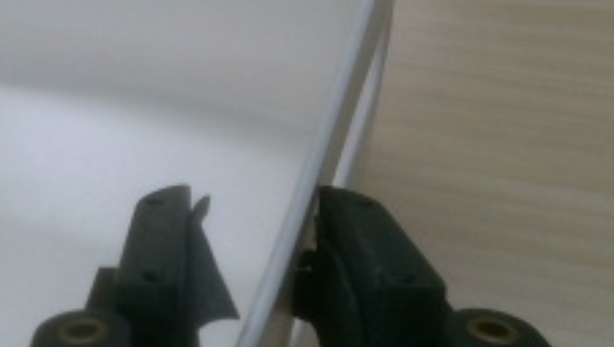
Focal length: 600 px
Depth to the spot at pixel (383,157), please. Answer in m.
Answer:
Roughly 0.263 m.
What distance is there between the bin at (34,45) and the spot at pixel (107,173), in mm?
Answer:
The distance is about 77 mm.
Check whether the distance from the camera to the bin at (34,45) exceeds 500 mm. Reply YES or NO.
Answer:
NO.
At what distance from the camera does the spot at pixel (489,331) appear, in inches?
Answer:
Approximately 3.0 in.
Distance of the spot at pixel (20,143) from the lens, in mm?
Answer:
The spot at pixel (20,143) sits about 262 mm away.
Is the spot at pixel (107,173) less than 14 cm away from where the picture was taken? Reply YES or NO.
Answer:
NO.
